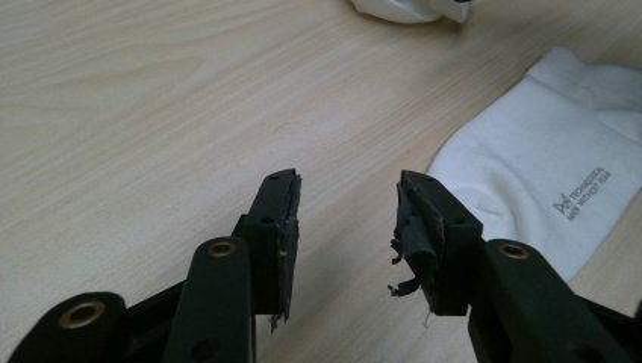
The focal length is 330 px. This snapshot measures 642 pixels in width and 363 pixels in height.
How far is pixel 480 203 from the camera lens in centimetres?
15.0

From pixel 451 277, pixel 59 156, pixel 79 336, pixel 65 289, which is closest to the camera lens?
pixel 79 336

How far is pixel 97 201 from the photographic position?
13.0 cm

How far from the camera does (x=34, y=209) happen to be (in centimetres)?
12.6

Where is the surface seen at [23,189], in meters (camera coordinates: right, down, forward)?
(-0.117, 0.003, 0.128)

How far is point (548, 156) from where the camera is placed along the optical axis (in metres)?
0.171

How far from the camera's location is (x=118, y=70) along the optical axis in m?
0.162

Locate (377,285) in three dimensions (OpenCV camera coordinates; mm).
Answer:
(22, 41, 129)

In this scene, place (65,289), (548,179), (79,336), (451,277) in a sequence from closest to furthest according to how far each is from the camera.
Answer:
(79,336), (451,277), (65,289), (548,179)

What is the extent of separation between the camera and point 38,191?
0.423 feet

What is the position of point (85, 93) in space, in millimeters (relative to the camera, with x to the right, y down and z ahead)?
(-111, -42, 153)

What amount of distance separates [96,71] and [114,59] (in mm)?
11

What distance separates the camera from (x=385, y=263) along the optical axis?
133 mm

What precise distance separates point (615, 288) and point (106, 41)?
26.9cm

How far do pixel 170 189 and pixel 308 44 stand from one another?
0.112 meters

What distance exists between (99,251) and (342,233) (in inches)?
3.67

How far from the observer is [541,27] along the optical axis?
22.7 centimetres

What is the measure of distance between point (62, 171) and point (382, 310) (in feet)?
0.460

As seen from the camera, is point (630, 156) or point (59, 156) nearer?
point (59, 156)

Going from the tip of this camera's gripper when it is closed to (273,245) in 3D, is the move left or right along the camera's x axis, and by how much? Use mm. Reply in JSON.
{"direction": "left", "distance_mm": 19}

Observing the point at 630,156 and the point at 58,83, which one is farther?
the point at 630,156

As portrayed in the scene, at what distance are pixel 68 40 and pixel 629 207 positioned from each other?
29.6cm

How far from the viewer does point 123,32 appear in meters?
0.174

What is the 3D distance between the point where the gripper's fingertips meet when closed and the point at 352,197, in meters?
0.032

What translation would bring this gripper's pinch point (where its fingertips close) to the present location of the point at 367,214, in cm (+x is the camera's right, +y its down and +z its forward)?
(1.0, 0.7, 2.9)

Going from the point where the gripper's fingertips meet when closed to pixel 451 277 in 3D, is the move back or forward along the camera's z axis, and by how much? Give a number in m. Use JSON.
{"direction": "back", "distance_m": 0.039}
